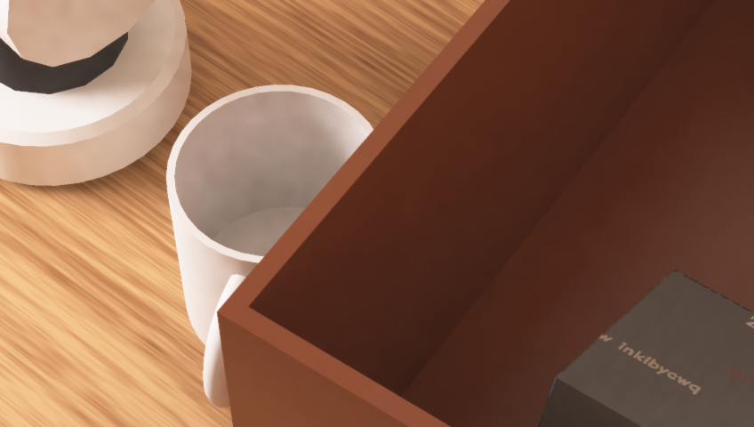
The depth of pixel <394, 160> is 75.6 centimetres.
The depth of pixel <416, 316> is 85.3 centimetres.
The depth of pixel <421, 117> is 75.9 centimetres.
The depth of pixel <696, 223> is 92.6 centimetres.
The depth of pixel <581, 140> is 92.3 centimetres.
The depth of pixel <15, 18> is 84.8 centimetres.
